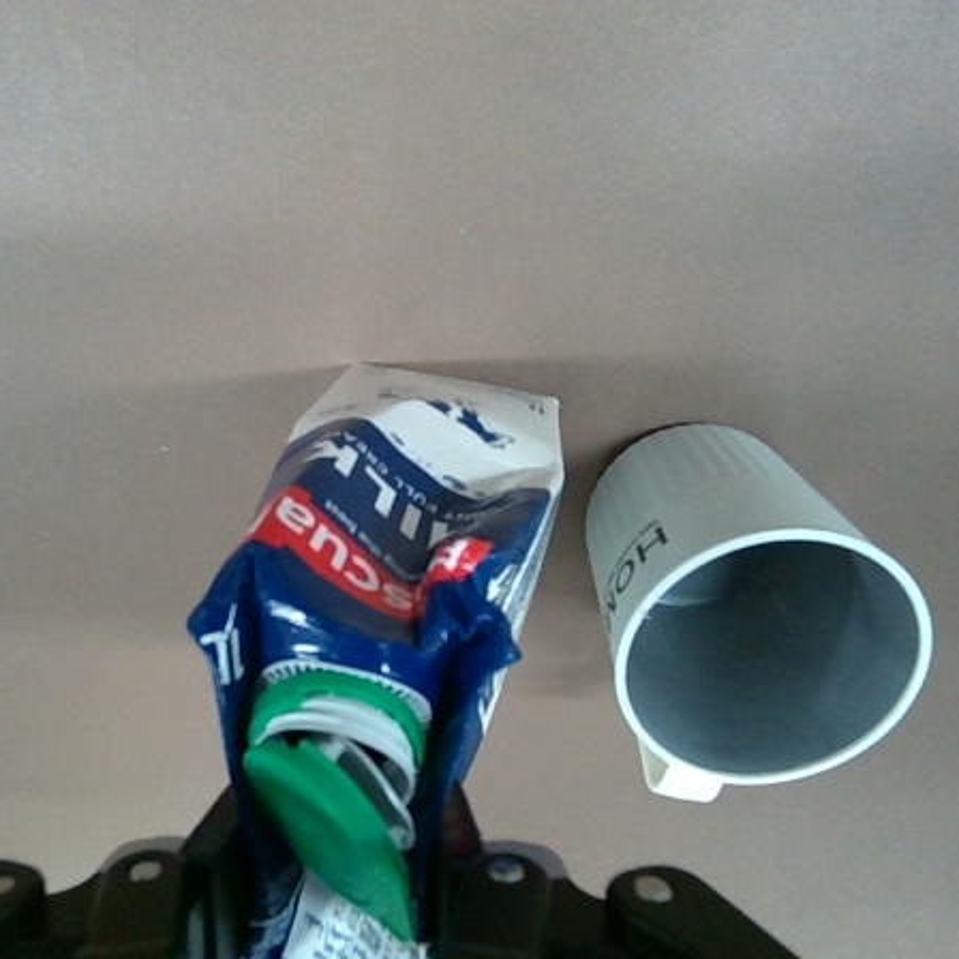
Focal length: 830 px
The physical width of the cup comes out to 7.5cm.
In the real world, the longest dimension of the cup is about 11.2cm.
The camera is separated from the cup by 29.1cm.
